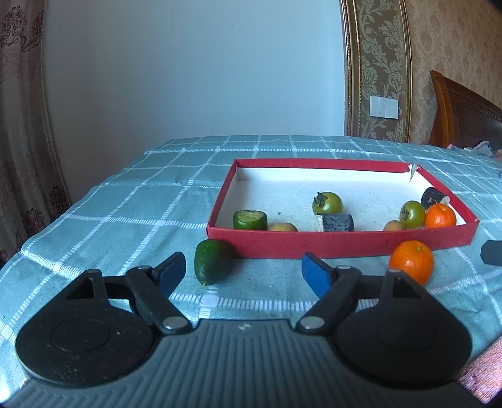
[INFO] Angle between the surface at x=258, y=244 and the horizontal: 84 deg
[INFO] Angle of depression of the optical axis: 28 deg
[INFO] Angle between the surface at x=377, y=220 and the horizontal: 0 deg
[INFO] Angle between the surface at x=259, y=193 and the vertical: 89 deg
